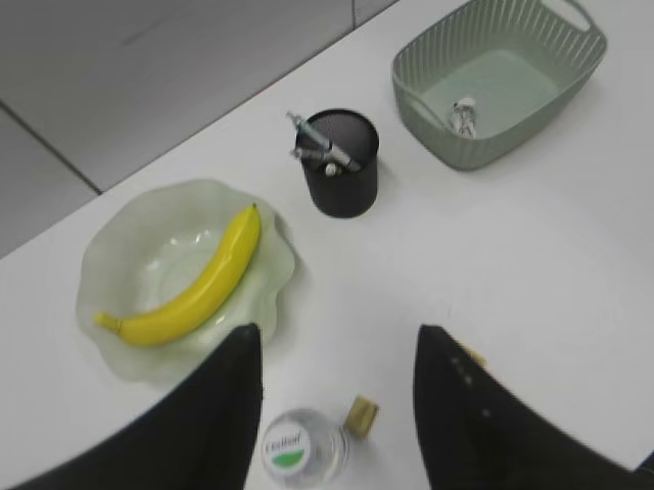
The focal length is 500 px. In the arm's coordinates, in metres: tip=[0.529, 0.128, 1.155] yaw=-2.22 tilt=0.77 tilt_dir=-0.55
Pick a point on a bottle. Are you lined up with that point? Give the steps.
Bottle: at (292, 449)
Where the gripper would land if it went straight down: (369, 421)
Error right in the image ~ -0.044 m
Error up in the image ~ -0.021 m
Image right, in the arm's axes = (cos(yaw), sin(yaw)) = (cos(-2.22), sin(-2.22)) = (-0.605, -0.797)
Image up, in the arm's axes = (-sin(yaw), cos(yaw)) = (0.797, -0.605)
Move = error right * image right + error up * image up = -0.044 * (-0.605, -0.797) + (-0.021) * (0.797, -0.605) = (0.010, 0.048) m
New position = tip + move = (0.529, 0.128) + (0.010, 0.048) = (0.539, 0.176) m
Length of the move = sqrt(0.010**2 + 0.048**2) = 0.049 m
Lined up (within 0.02 m)? 0.049 >= 0.02, so no
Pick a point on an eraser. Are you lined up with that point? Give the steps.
Eraser: at (359, 412)
Where the gripper would land if it went straight down: (369, 421)
Error right in the image ~ -0.009 m
Error up in the image ~ 0.007 m
Image right, in the arm's axes = (cos(yaw), sin(yaw)) = (cos(-2.22), sin(-2.22)) = (-0.605, -0.797)
Image up, in the arm's axes = (-sin(yaw), cos(yaw)) = (0.797, -0.605)
Move = error right * image right + error up * image up = -0.009 * (-0.605, -0.797) + 0.007 * (0.797, -0.605) = (0.011, 0.003) m
New position = tip + move = (0.529, 0.128) + (0.011, 0.003) = (0.540, 0.131) m
Length of the move = sqrt(0.011**2 + 0.003**2) = 0.011 m
Lined up (within 0.02 m)? 0.011 < 0.02, so yes
